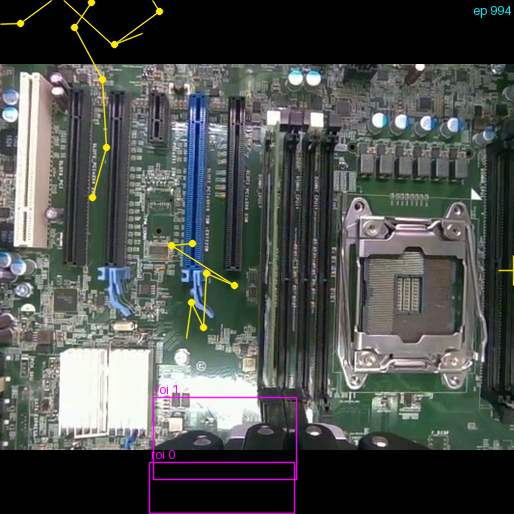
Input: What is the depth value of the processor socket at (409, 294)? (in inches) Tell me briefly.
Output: Estimated at 8.0 inches.
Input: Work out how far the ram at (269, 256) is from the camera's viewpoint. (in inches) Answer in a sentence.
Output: Its depth is about 8.0 inches.
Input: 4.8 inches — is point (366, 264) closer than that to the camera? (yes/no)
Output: no
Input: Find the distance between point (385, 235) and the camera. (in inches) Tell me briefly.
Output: Depth: 8.0 inches.
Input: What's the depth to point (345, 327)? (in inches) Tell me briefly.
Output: About 8.0 inches.
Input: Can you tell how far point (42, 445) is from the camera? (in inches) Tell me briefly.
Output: Estimated at 7.8 inches.
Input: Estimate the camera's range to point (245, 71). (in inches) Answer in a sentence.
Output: That's 8.1 inches.
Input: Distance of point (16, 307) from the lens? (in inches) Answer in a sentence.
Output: Point (16, 307) sits about 7.8 inches away.
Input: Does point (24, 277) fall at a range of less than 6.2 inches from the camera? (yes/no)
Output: no
